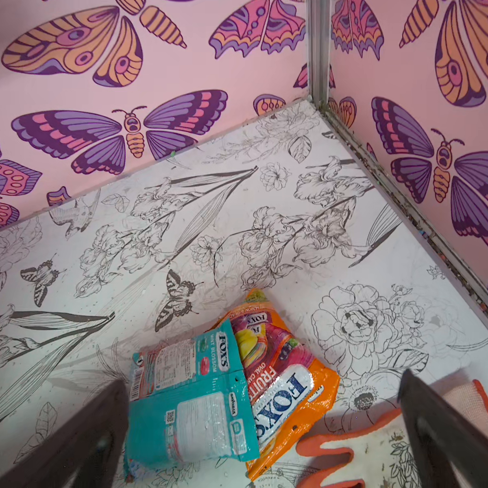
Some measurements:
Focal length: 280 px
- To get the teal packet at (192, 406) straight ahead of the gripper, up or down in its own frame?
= Down.
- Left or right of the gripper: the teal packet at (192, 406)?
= left
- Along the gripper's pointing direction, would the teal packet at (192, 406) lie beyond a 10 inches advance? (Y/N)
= N.
